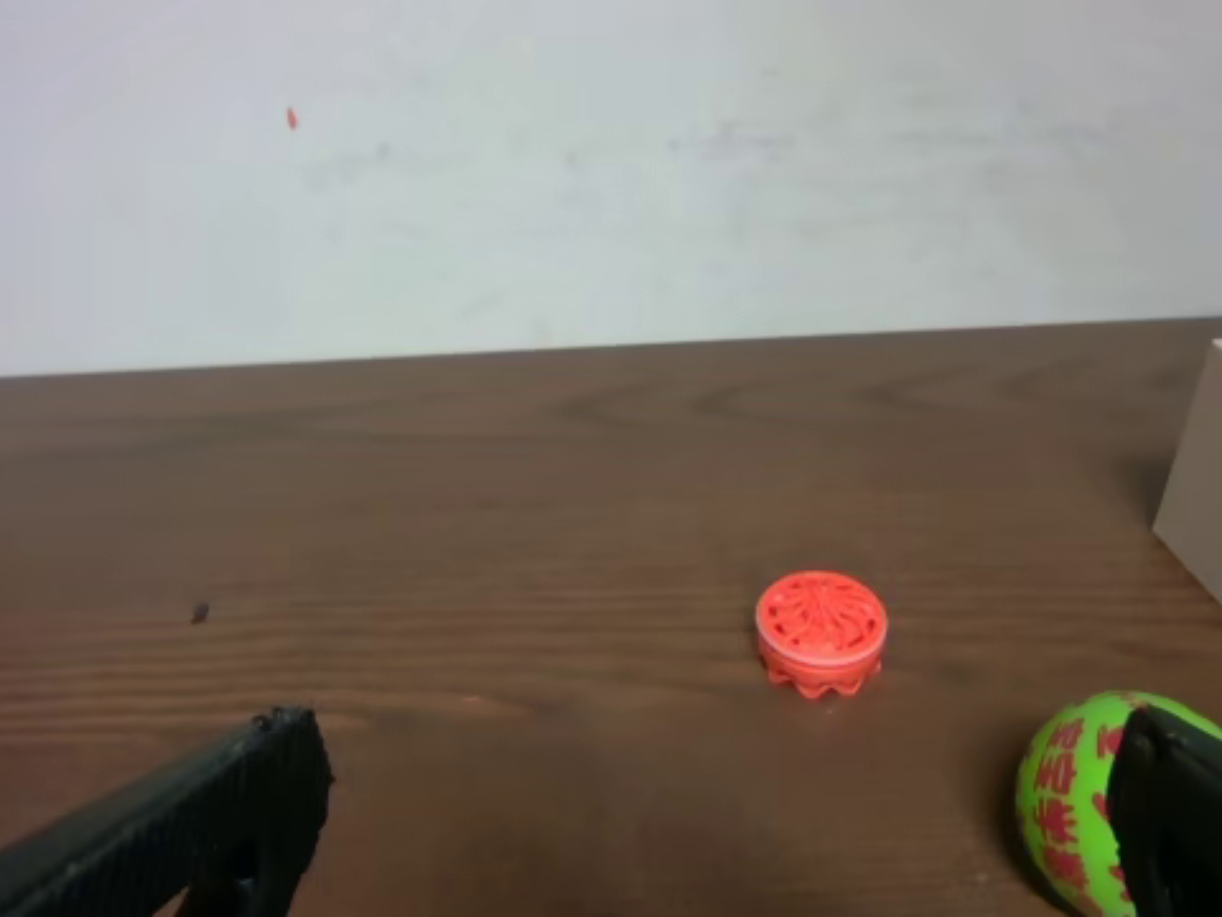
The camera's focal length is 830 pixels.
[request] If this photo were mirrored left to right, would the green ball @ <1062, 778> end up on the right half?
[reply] no
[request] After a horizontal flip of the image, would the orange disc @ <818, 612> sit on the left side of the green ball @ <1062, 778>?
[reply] no
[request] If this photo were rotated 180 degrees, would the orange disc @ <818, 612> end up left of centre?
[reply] yes
